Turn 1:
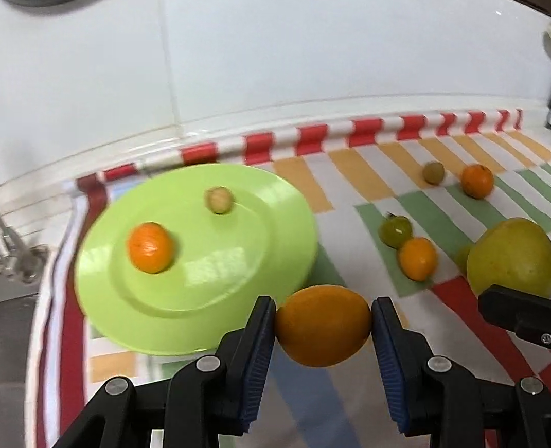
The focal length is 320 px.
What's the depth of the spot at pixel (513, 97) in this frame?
Approx. 17.1 in.

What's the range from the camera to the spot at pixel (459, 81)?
Approx. 15.4 in.

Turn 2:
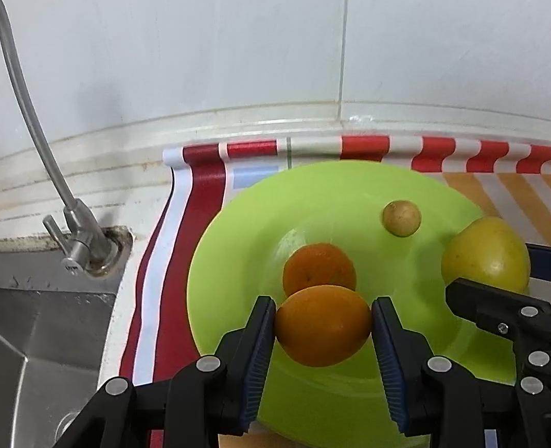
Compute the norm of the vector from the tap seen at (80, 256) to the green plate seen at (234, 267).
Approx. 5.0 in.

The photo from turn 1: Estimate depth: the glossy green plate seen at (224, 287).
Approx. 9.5 in.

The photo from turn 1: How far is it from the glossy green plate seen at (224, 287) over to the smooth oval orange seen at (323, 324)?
Approx. 5.8 in.

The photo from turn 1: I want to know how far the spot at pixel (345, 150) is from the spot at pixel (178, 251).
Approx. 9.6 in.

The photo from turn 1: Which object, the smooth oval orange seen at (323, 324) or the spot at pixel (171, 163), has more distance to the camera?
The spot at pixel (171, 163).

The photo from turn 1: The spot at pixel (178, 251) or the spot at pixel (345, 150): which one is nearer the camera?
The spot at pixel (178, 251).

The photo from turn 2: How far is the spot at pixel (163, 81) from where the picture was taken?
Approx. 9.5 in.

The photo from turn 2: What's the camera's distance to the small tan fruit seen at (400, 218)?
Approx. 8.0 in.

